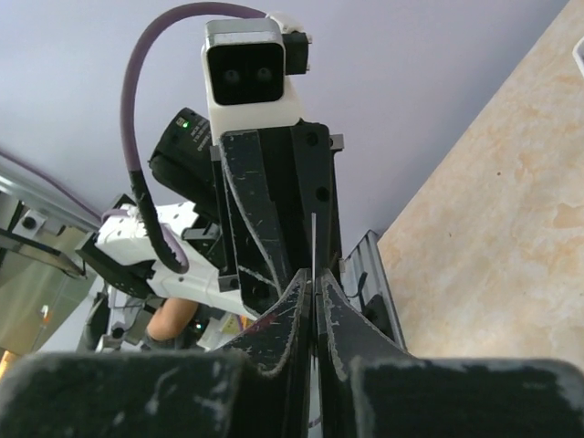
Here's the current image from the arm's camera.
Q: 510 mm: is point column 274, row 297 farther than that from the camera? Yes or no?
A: no
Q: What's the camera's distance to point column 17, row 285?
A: 3188 mm
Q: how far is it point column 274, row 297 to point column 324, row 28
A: 560 mm
